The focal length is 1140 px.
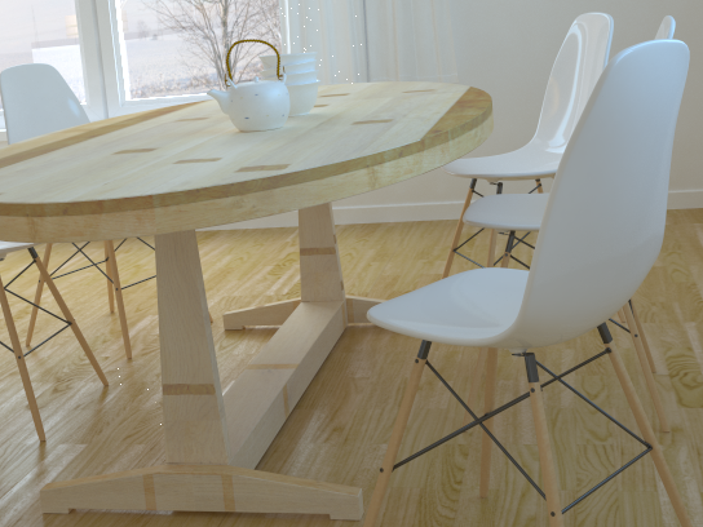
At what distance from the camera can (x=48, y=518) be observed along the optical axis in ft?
7.88

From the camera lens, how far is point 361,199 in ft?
17.1

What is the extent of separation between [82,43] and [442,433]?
3385mm

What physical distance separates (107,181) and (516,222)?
42.6 inches

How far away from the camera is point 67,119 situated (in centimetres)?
380

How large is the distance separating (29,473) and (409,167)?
3.88 ft

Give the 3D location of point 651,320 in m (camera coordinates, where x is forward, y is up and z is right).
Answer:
(3.43, -0.16, 0.87)

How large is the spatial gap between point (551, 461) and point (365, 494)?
2.26 feet

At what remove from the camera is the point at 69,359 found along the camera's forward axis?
11.5 ft

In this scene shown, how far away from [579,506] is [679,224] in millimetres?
2618

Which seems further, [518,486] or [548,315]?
[518,486]

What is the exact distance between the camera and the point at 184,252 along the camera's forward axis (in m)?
2.27

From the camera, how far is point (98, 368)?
3.20 metres

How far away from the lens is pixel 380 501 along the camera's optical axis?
6.64ft

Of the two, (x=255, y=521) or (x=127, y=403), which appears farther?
(x=127, y=403)

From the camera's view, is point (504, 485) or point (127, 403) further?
point (127, 403)

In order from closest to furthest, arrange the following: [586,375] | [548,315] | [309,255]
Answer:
[548,315]
[586,375]
[309,255]

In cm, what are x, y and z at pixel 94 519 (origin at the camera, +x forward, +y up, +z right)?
(238, -52, -53)

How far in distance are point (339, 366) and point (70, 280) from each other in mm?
1734

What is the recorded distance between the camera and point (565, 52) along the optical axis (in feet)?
11.8

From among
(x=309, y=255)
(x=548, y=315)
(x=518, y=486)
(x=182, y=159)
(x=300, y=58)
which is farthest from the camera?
(x=309, y=255)

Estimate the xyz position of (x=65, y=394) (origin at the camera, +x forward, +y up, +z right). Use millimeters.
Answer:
(3177, -362, -793)

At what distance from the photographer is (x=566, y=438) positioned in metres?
2.62
